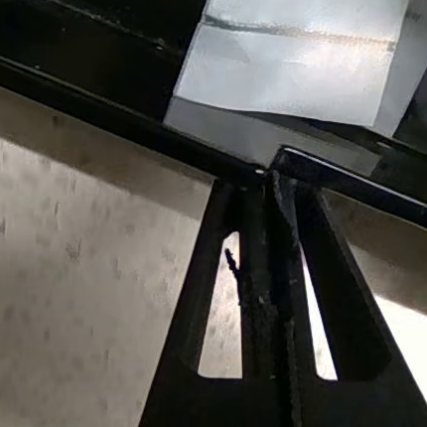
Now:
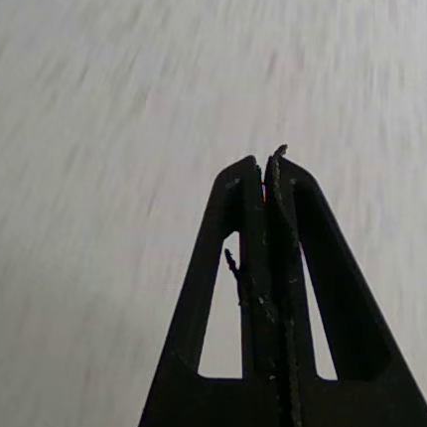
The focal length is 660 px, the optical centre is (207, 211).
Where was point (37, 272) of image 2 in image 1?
[22, 325]
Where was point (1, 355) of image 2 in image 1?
[1, 409]
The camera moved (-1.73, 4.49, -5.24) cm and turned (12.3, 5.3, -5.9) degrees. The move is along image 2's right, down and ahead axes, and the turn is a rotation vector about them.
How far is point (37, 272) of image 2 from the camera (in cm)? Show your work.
Match in image 1: (22, 325)
Lens distortion: small
With the camera's turn undone = (22, 325) rotated by (-12.3, -5.3, 5.9) degrees = (-79, 460)
Shift in y = 460 - 272 = 188 px
Pixels from centre = 460 - 211 = 249 px
Depth = (focal length · move down - pixels from centre · move ahead) / shift = (660 · 4.49 - 249 · (-5.24)) / 188 = (2963.4 - (-1304.76)) / 188 = 4268.16 / 188 = 22.7 cm
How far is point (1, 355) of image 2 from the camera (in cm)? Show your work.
Match in image 1: (1, 409)
Lens distortion: small
With the camera's turn undone = (1, 409) rotated by (-12.3, -5.3, 5.9) degrees = (-121, 558)
Shift in y = 558 - 355 = 203 px
Pixels from centre = 558 - 211 = 347 px
Depth = (focal length · move down - pixels from centre · move ahead) / shift = (660 · 4.49 - 347 · (-5.24)) / 203 = (2963.4 - (-1818.28)) / 203 = 4781.68 / 203 = 23.6 cm
